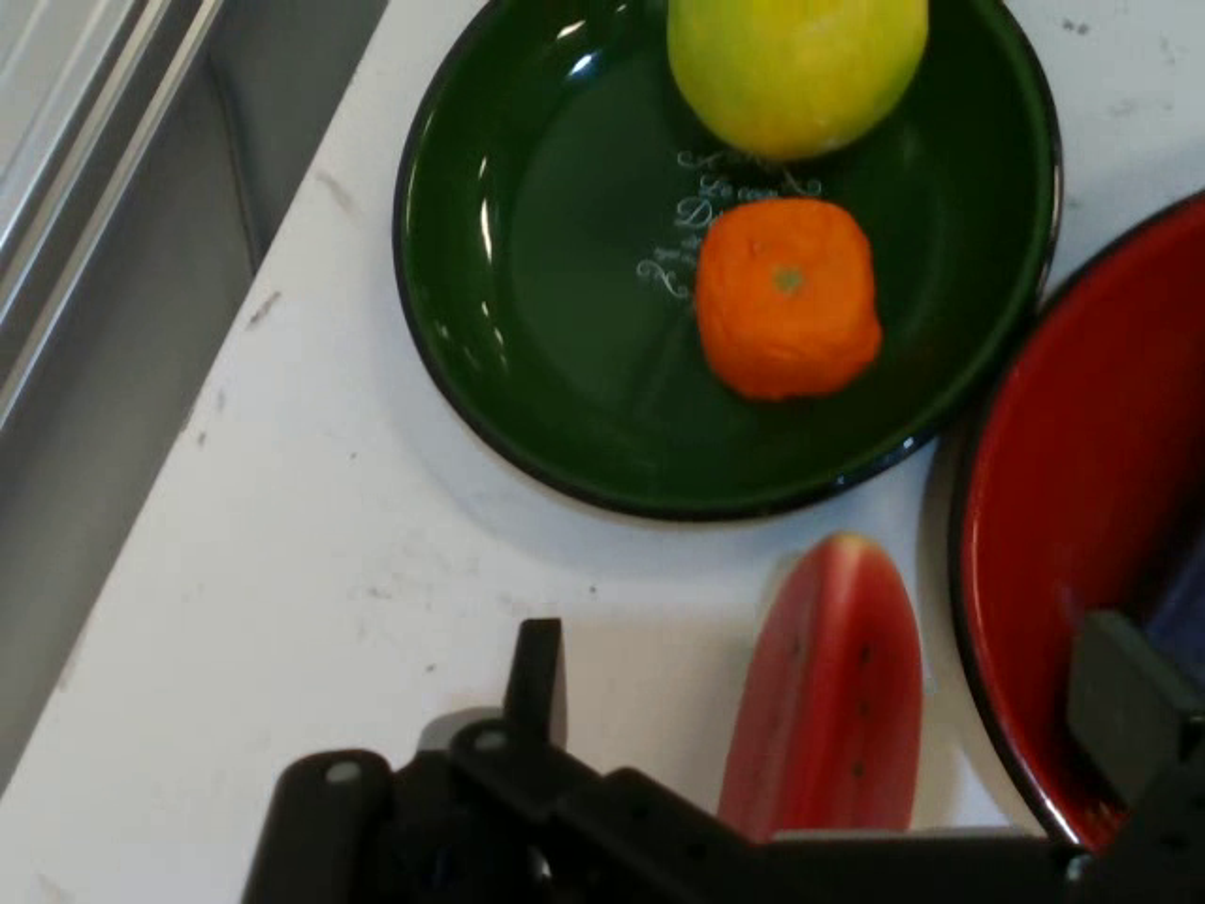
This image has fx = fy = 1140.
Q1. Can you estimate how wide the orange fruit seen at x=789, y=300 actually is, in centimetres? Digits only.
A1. 5.6

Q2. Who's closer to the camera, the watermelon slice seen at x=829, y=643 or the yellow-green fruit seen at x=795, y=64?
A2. watermelon slice

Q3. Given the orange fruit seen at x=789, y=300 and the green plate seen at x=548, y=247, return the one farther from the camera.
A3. green plate

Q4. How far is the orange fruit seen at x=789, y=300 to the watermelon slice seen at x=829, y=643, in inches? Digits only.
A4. 4.4

